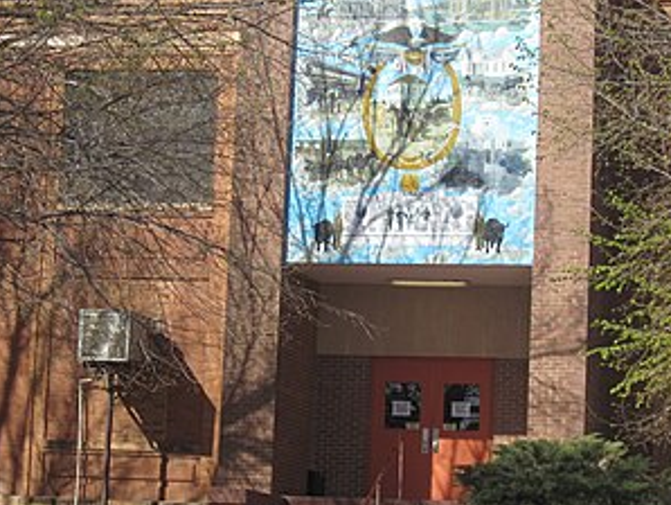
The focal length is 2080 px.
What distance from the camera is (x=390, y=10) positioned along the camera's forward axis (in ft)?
98.3

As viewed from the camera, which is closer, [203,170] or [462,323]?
[203,170]

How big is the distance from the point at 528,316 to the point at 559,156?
408 cm

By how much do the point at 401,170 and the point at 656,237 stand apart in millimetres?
9673

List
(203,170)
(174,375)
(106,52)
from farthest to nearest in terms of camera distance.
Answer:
(174,375) > (203,170) > (106,52)

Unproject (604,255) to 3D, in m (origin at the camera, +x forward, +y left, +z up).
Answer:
(30.08, -3.90, -0.05)

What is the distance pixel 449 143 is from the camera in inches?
1164

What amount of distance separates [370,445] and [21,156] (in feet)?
48.0

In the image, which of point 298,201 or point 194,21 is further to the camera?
point 298,201

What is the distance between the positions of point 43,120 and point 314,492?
47.9ft

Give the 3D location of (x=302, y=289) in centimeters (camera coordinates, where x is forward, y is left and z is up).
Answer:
(3032, 47, -54)

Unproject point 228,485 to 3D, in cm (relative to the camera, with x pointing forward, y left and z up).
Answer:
(2962, 150, -328)

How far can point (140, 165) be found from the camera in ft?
70.8

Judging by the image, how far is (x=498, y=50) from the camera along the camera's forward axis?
29549mm

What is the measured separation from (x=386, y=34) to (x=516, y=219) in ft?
10.9

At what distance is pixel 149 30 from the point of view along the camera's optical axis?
64.4ft

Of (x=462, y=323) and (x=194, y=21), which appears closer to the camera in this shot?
(x=194, y=21)

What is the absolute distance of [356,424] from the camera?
33.0 m

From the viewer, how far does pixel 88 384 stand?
32.1 metres

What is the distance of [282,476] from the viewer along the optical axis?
30747 millimetres

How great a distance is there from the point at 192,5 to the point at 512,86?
8.32 m

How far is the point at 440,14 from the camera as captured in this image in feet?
97.8

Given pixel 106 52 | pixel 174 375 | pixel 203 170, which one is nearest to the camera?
pixel 106 52
